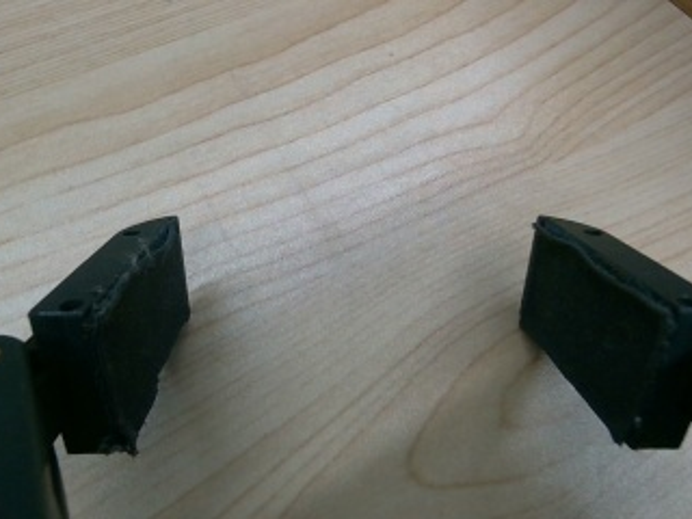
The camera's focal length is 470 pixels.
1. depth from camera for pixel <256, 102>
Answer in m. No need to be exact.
about 0.12 meters
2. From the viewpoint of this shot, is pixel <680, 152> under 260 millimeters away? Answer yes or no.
yes
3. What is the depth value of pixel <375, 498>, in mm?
about 86 millimeters
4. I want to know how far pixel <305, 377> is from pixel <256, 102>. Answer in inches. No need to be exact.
about 3 inches
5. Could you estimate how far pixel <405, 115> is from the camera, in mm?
about 125 millimeters
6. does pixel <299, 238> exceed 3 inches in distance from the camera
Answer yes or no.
yes
